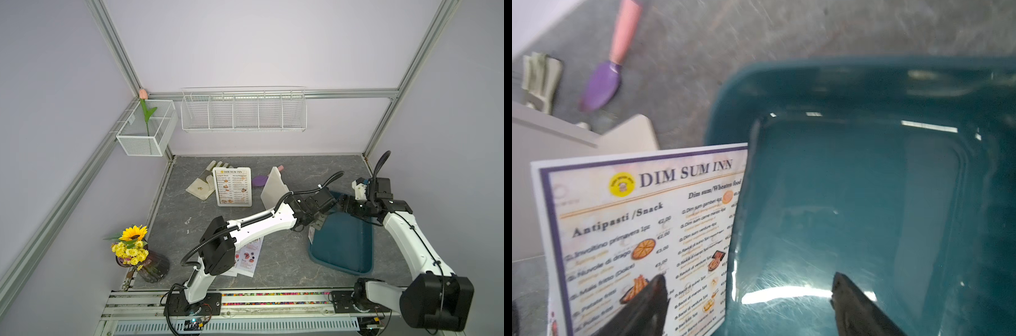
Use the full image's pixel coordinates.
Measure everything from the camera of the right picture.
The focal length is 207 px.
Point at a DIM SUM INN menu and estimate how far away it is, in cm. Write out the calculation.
Pixel: (642, 234)
Opposite edges: (546, 266), (728, 250)
Size in the image = √((728 - 546)² + (266 - 250)²) = 183 px
Actual size ≈ 13.0 cm
Distance from the camera = focal length · actual size / size in the image = 207 · 13.0 / 183 = 14.7 cm
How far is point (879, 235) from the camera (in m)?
0.190
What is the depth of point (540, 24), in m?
0.468
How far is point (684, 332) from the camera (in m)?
0.181
